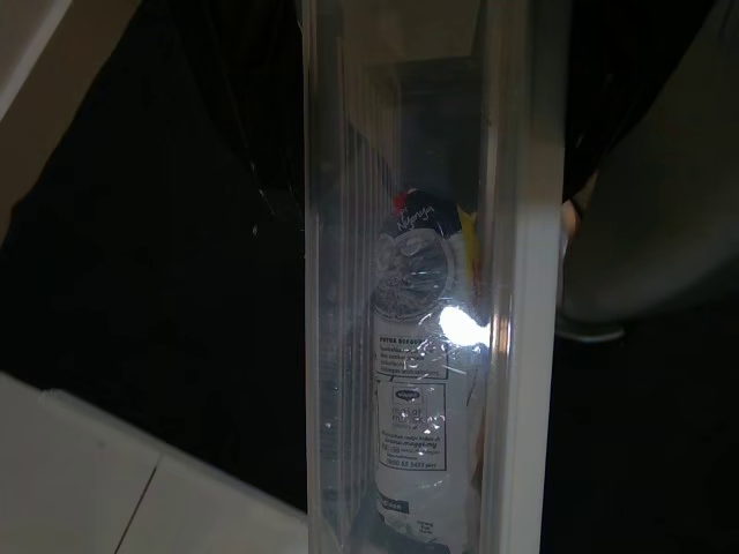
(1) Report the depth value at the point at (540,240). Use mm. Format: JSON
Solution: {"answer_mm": 87}
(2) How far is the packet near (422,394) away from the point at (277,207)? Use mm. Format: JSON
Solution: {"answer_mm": 57}
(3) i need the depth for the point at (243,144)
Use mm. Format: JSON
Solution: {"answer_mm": 80}
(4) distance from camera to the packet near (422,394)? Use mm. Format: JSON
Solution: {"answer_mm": 113}
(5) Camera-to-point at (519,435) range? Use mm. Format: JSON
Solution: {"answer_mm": 102}
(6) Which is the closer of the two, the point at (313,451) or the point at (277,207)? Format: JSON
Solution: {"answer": "point at (277,207)"}
